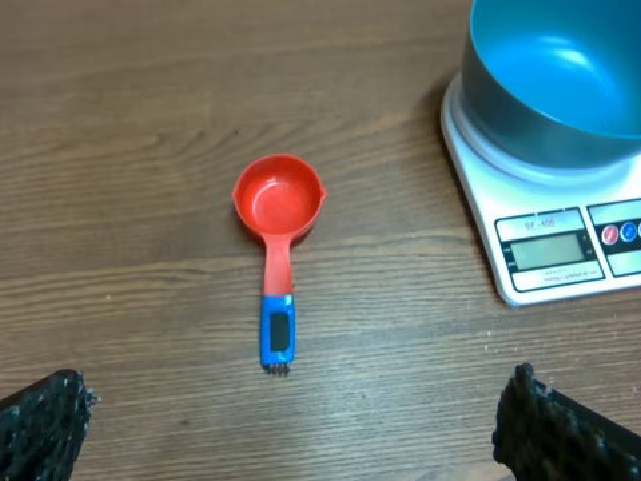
Q: How far is pixel column 395, row 195 beyond the scoop @ column 277, row 261 as seen from the camera? Give it in centimetres.
A: 5.5 centimeters
Q: How far is pixel column 38, row 178 beyond pixel column 106, row 397 as seen from the camera? Give it in centimetres.
A: 6.9 centimeters
Q: distance camera pixel column 263, row 179
Give it in centimetres.
A: 33.6 centimeters
Q: Estimate depth: pixel column 234, row 295. Give it in centimetres.
A: 31.4 centimeters
Q: From this vantage point, how far off is pixel column 267, row 222? Give it in centimetres.
A: 32.8 centimeters
Q: How long would a straight line from pixel column 395, row 195 to the scoop @ column 277, row 261 be? Give it in centimetres.
A: 11.8 centimeters
Q: Depth estimate for pixel column 335, row 259, please. Give it in centimetres.
A: 33.0 centimeters
Q: What is the Euclidean distance between pixel column 234, row 295 and pixel column 38, row 178? Give it in centimetres.
A: 20.0 centimeters
